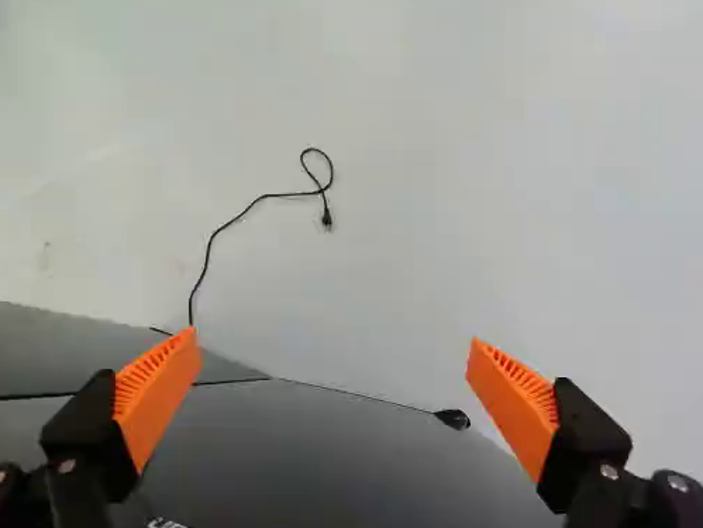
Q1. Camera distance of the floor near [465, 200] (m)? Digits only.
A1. 0.959

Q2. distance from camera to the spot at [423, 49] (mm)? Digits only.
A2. 1148

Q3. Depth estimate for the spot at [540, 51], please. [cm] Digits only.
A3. 109.3

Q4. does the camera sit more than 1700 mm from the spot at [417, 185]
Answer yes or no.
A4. No.

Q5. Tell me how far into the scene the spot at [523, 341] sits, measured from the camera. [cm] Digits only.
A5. 82.3

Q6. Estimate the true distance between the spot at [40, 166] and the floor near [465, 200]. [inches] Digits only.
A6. 58.9

